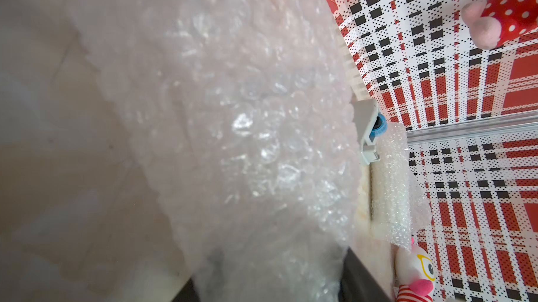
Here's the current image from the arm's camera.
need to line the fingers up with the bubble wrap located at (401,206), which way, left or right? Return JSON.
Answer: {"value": "right"}
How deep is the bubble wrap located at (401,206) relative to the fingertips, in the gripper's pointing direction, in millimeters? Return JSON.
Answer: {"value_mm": 231}
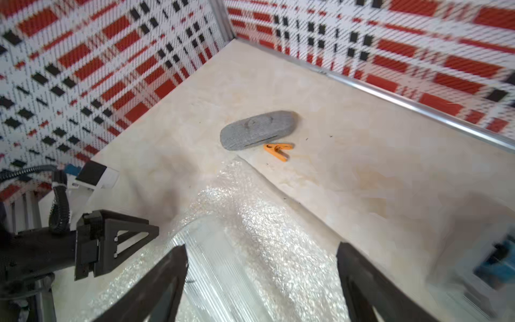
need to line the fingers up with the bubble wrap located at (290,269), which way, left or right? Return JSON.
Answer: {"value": "right"}
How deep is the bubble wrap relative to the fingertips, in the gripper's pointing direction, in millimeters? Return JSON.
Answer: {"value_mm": 116}
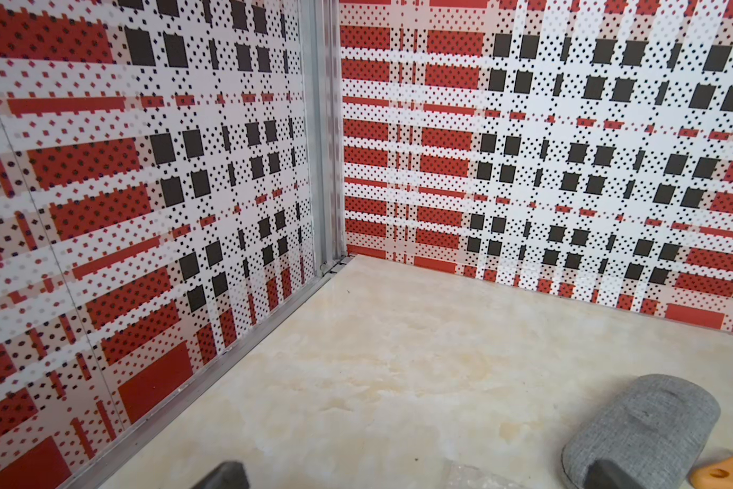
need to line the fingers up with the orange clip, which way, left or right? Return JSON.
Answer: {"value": "right"}
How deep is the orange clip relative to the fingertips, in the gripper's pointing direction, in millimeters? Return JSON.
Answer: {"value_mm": 99}
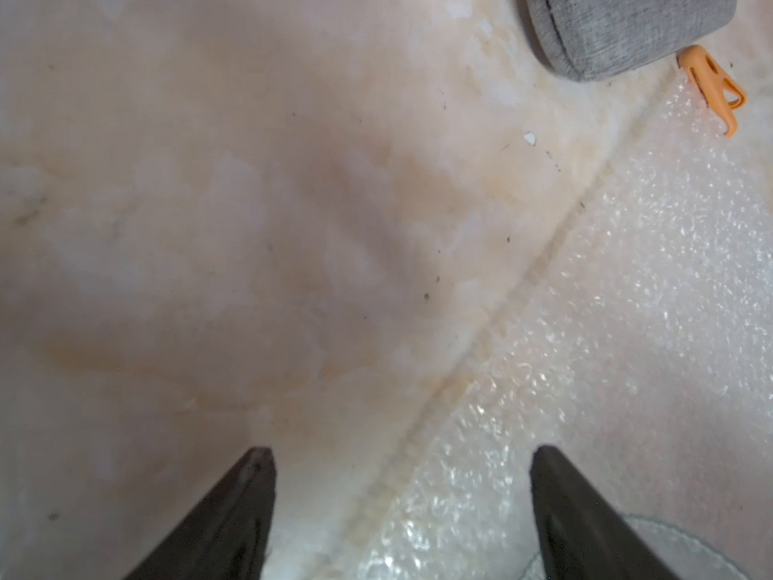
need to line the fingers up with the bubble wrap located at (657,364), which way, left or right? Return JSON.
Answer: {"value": "right"}
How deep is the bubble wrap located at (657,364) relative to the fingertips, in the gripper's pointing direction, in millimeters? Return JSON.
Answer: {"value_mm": 93}
